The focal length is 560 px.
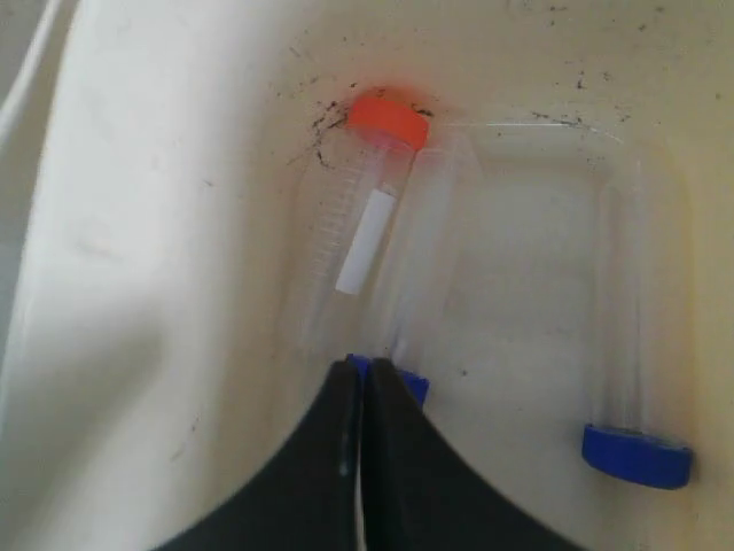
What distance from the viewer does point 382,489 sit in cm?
7.7

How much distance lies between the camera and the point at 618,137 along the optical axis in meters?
0.234

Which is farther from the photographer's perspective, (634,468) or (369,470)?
(634,468)

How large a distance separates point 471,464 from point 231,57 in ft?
0.580

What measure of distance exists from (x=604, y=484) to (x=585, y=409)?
28 mm

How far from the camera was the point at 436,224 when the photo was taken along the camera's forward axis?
24.7cm

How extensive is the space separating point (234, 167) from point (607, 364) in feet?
0.530

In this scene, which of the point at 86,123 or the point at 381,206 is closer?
the point at 86,123

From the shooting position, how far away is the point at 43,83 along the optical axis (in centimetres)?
13.7

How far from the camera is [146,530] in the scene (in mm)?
178

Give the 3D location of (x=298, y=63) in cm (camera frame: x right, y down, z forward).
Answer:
(-2.4, -6.8, 20.4)

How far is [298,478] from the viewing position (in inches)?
2.92

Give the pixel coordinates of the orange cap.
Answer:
(388, 119)

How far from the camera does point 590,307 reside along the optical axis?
22.9 centimetres

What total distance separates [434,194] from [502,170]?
0.102 feet

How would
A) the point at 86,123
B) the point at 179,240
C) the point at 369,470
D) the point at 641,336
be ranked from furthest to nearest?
the point at 641,336
the point at 179,240
the point at 86,123
the point at 369,470

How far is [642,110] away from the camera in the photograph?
0.216 m

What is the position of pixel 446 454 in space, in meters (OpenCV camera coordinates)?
(0.012, 0.029, 0.082)
